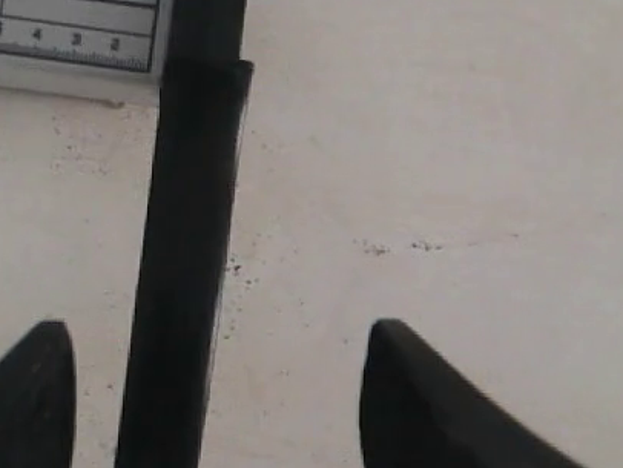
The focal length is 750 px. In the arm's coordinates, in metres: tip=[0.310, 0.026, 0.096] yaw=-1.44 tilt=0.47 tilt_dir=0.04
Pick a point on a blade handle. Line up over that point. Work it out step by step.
Blade handle: pixel (183, 298)
Where the gripper would land: (221, 372)
Gap right in the picture ≈ -0.006 m
Gap up in the picture ≈ 0.013 m
Picture right, in the arm's axes = (cos(yaw), sin(yaw)) = (cos(-1.44), sin(-1.44)) = (0.130, -0.991)
Picture up, in the arm's axes = (-sin(yaw), cos(yaw)) = (0.991, 0.130)
Move = gap right × picture right + gap up × picture up = -0.006 × (0.130, -0.991) + 0.013 × (0.991, 0.130) = (0.012, 0.008) m
New position = tip + move = (0.310, 0.026) + (0.012, 0.008) = (0.322, 0.034) m
Length of the move = √(0.012² + 0.008²) = 0.014 m
Already lined up (within 0.02 m)? 0.014 < 0.02, so yes
